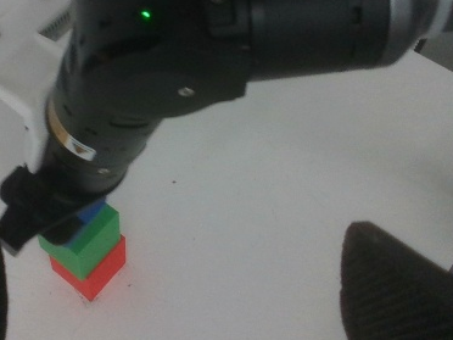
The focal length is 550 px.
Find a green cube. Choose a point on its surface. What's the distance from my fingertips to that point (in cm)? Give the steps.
Where the fingertips would meet: pixel (177, 262), depth ≈ 11.9 cm
Green cube: pixel (79, 255), depth ≈ 43.5 cm
Forward = object depth - fingertip depth = 43.5 - 11.9 = 31.6 cm
Right of the fingertips ≈ -6.8 cm
Down from the fingertips ≈ 7.1 cm
Straight-line distance = sqrt(forward^2 + right^2 + down^2) = sqrt(31.6^2 + (-6.8)^2 + 7.1^2) = 33.1 cm
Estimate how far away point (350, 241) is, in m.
0.11
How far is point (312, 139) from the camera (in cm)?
62.3
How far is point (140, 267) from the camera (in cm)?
52.9
